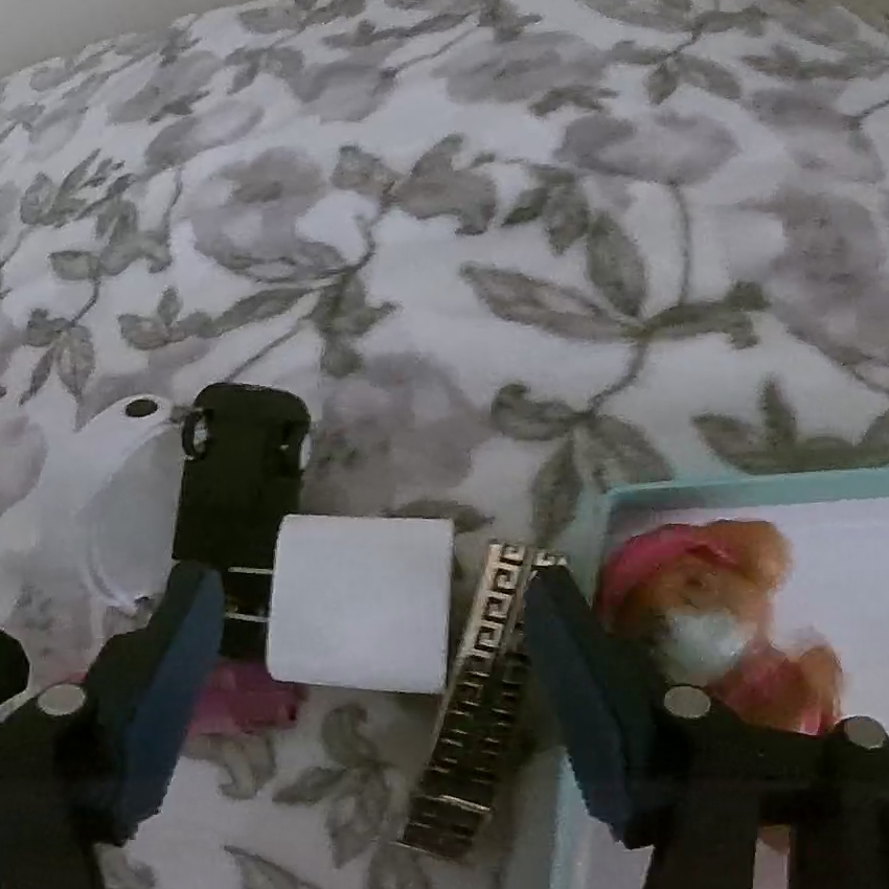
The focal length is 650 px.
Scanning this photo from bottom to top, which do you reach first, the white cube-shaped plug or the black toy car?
the white cube-shaped plug
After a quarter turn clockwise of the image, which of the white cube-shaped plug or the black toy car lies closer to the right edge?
the black toy car
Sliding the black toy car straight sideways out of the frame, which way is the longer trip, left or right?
right
